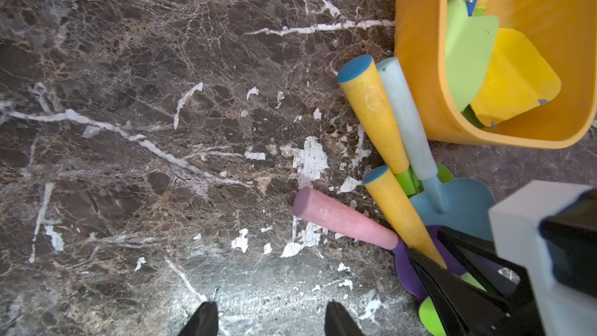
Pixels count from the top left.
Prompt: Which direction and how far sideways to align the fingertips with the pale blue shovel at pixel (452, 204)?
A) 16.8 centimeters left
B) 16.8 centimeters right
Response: B) 16.8 centimeters right

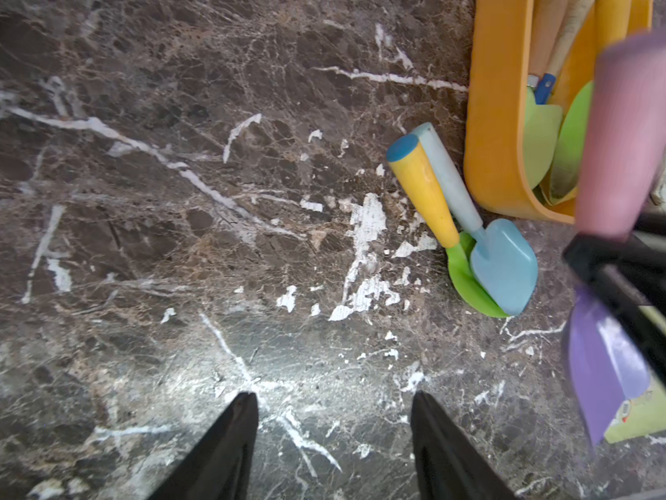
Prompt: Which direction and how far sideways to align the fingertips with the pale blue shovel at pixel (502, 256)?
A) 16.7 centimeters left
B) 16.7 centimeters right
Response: B) 16.7 centimeters right

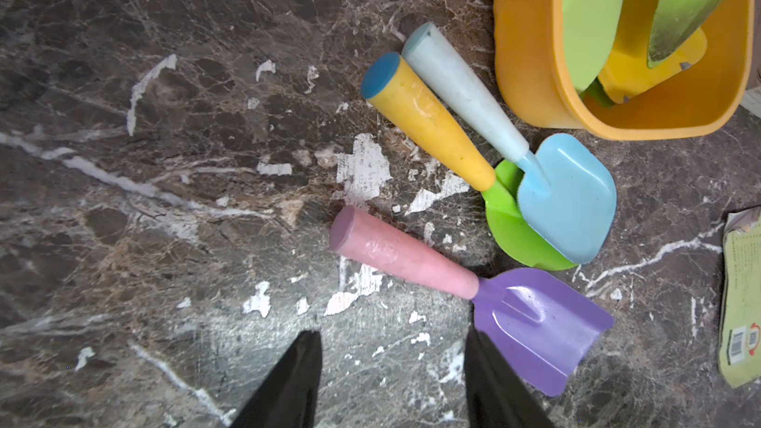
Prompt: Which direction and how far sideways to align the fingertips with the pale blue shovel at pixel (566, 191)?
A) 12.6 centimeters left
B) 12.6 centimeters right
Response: B) 12.6 centimeters right

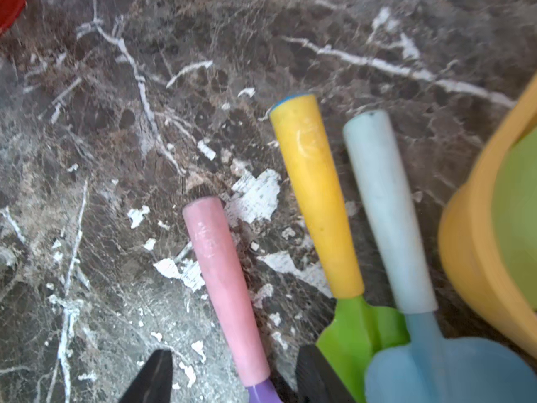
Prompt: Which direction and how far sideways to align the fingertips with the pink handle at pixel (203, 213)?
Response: 1.6 centimeters left

